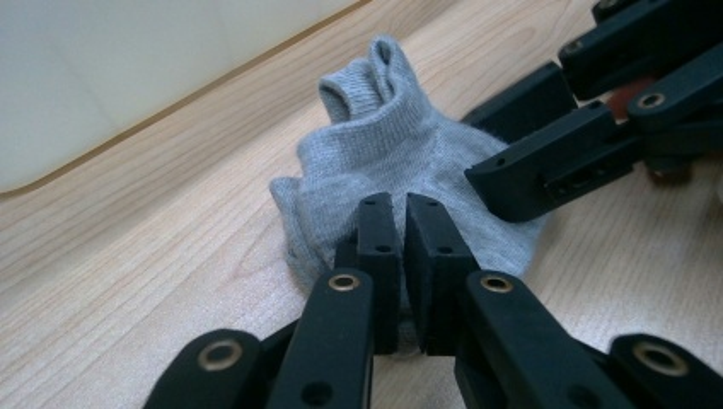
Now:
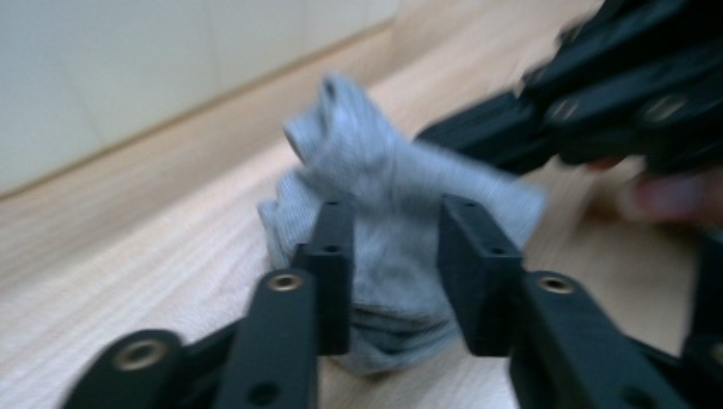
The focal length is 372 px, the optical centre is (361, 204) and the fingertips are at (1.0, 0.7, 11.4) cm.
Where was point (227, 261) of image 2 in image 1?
[241, 244]
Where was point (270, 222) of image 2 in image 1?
[287, 204]
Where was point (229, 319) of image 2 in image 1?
[244, 307]
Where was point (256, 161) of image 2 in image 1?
[273, 134]
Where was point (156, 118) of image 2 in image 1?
[166, 97]
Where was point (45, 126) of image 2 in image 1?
[51, 114]
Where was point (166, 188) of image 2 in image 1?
[179, 170]
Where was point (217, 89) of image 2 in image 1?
[228, 62]
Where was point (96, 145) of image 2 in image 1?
[108, 131]
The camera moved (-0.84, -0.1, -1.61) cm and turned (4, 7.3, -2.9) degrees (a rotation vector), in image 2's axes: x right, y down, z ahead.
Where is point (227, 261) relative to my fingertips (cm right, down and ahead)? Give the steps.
Same point in image 1: (241, 244)
Lens distortion: small
With the camera's turn undone = (241, 244) rotated by (-4, -7.3, 2.9) degrees = (182, 266)
Parallax in x = 182 - 227 = -45 px
Pixels from centre = 182 - 361 = -179 px
Depth = (focal length * move right - pixels from centre * move ahead) / parallax = (372 * (-0.84) - (-179) * (-1.61)) / (-45) = (-312.48 - 288.19) / (-45) = -600.67 / (-45) = 13.3 cm
Right of the camera = (x - centre x) * depth / focal length = (227 - 361) * 13.3 / 372 = -4.8 cm
Down from the camera = (y - centre y) * depth / focal length = (261 - 204) * 13.3 / 372 = 2.0 cm
From the fingertips = (right, down, depth) - fingertips = (-4.8, 2.0, 13.3) - (1.0, 0.7, 11.4) = (-5.8, 1.3, 1.9) cm
Between the fingers? no
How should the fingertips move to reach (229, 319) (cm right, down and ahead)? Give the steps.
Same point in image 1: (244, 307)
Lens distortion: small
With the camera's turn undone = (244, 307) rotated by (-4, -7.3, 2.9) degrees = (180, 334)
Parallax in x = 180 - 229 = -49 px
Pixels from centre = 180 - 361 = -181 px
Depth = (focal length * move right - pixels from centre * move ahead) / parallax = (372 * (-0.84) - (-181) * (-1.61)) / (-49) = (-312.48 - 291.41) / (-49) = -603.89 / (-49) = 12.3 cm
Right of the camera = (x - centre x) * depth / focal length = (229 - 361) * 12.3 / 372 = -4.4 cm
Down from the camera = (y - centre y) * depth / focal length = (319 - 204) * 12.3 / 372 = 3.8 cm
From the fingertips = (right, down, depth) - fingertips = (-4.4, 3.8, 12.3) - (1.0, 0.7, 11.4) = (-5.4, 3.1, 0.9) cm
Between the fingers? no
